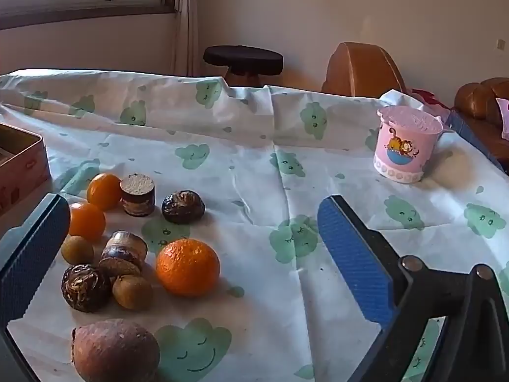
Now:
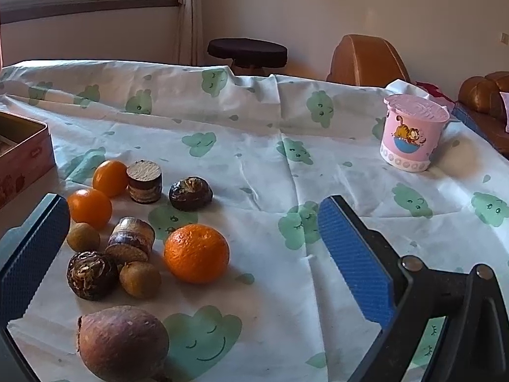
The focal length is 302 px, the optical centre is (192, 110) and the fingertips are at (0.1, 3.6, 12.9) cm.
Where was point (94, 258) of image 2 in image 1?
[88, 271]
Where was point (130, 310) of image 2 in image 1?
[123, 323]
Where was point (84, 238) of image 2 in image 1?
[78, 251]
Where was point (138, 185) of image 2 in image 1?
[131, 199]
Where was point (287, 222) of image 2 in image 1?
[278, 235]
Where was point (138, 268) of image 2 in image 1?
[130, 281]
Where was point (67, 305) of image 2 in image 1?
[62, 316]
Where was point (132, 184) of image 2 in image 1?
[126, 197]
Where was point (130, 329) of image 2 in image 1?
[122, 342]
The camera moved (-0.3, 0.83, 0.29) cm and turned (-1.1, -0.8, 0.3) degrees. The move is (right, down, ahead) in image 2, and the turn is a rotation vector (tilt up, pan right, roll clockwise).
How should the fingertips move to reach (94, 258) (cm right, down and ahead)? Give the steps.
Match in image 1: (88, 271)
Lens distortion: too large to triangulate
Estimated depth ~ 18.2 cm
Right of the camera ~ -6.7 cm
Down from the camera ~ 10.2 cm
From the fingertips = (right, down, depth) - fingertips = (-6.7, 10.2, 18.2) - (0.1, 3.6, 12.9) = (-6.8, 6.6, 5.3) cm
Between the fingers? no
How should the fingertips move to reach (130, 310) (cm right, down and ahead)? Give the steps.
Match in image 1: (123, 323)
Lens distortion: too large to triangulate
Estimated depth ~ 12.8 cm
Right of the camera ~ -3.2 cm
Down from the camera ~ 10.3 cm
From the fingertips = (right, down, depth) - fingertips = (-3.2, 10.3, 12.8) - (0.1, 3.6, 12.9) = (-3.3, 6.7, -0.1) cm
Between the fingers? no
